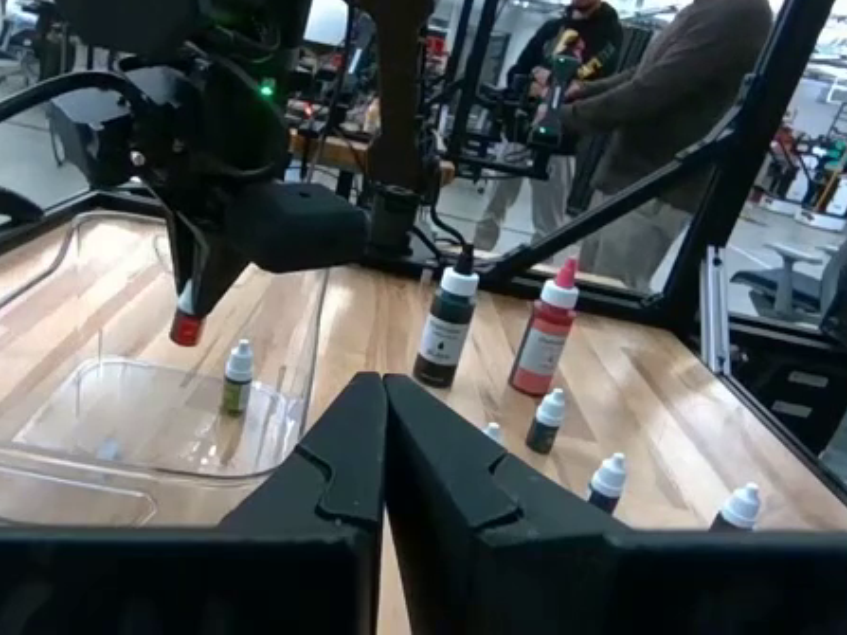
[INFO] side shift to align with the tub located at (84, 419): left: 17 cm
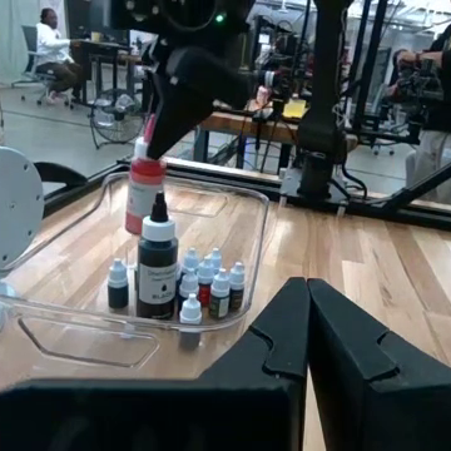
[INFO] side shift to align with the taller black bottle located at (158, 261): left: 12 cm
